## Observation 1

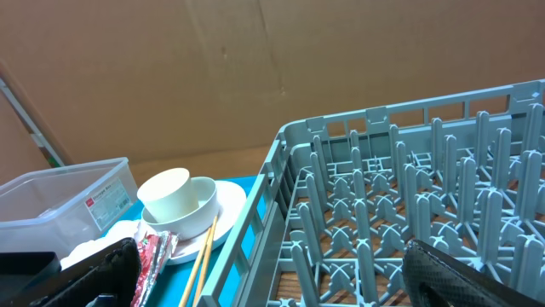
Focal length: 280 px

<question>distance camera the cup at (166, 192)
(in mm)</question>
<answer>369</answer>
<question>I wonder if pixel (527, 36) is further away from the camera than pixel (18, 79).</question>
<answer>Nope.</answer>
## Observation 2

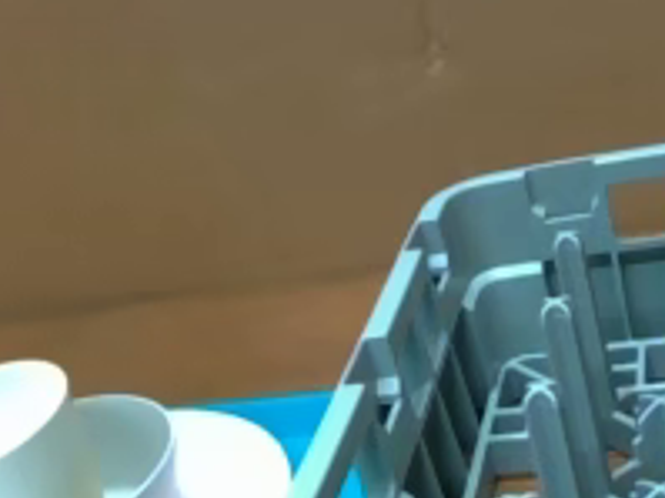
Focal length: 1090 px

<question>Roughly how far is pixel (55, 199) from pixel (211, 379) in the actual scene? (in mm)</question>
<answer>196</answer>
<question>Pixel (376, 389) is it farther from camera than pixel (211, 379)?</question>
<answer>Nope.</answer>
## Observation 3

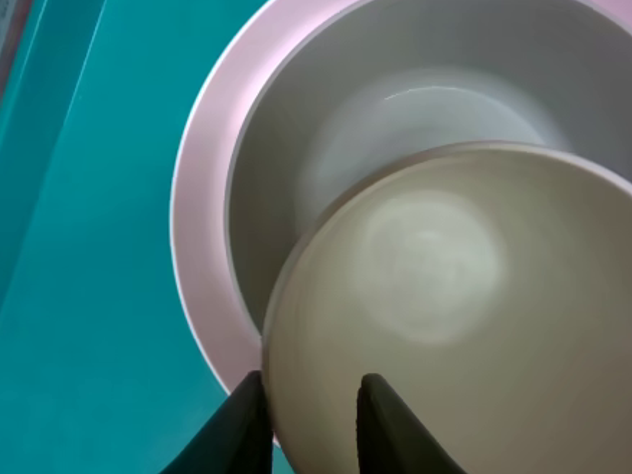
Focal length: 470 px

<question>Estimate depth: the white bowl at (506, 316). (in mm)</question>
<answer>143</answer>
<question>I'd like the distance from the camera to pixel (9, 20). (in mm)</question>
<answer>153</answer>
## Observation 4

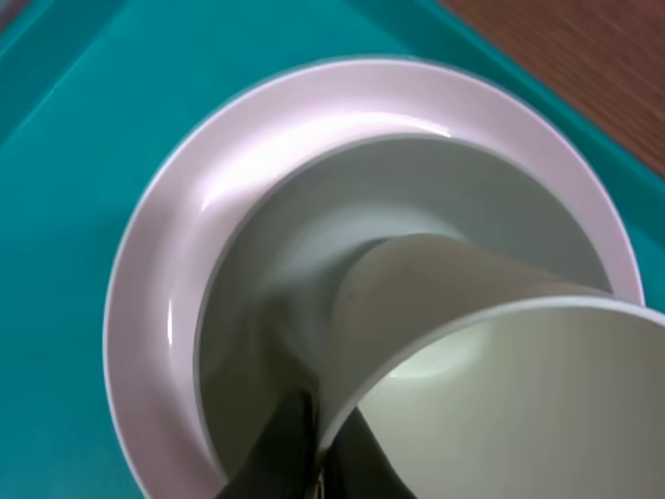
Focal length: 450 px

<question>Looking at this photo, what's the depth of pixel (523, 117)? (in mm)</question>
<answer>164</answer>
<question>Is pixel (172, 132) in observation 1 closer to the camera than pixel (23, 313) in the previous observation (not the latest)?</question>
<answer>Nope.</answer>
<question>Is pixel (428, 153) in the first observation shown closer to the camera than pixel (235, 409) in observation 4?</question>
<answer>Nope.</answer>
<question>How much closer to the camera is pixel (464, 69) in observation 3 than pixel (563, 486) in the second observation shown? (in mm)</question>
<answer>170</answer>
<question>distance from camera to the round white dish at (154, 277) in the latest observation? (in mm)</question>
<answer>144</answer>
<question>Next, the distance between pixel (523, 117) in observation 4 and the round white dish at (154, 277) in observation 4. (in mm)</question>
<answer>141</answer>
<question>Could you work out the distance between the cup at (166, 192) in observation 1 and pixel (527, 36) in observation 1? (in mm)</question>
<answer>609</answer>
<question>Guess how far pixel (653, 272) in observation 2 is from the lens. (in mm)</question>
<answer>443</answer>
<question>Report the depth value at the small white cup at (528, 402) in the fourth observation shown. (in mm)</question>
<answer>122</answer>
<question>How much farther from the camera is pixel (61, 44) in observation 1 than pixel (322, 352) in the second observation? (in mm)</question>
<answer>108</answer>
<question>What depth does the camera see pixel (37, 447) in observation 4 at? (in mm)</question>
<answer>148</answer>
